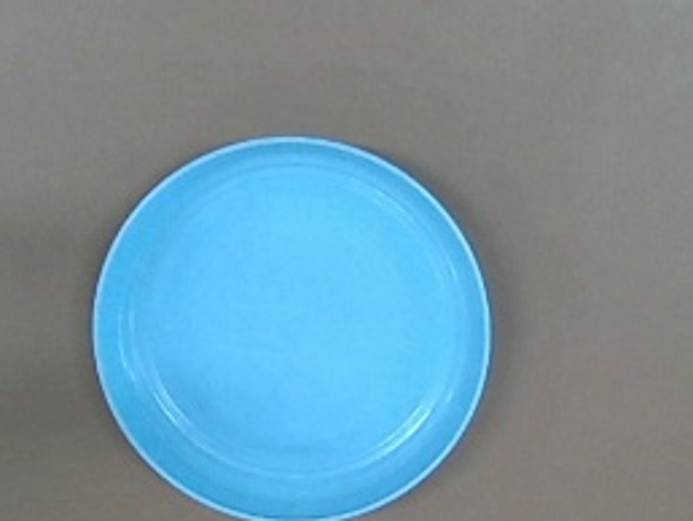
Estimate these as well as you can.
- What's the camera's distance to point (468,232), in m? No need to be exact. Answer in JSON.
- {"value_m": 0.53}
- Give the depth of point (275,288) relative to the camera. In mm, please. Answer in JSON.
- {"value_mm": 538}
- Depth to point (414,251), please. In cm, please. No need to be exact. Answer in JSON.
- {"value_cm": 53}
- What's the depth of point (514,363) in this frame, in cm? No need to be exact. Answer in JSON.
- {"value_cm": 54}
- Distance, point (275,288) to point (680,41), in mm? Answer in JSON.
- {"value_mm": 239}
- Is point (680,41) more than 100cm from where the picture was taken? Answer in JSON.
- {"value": false}
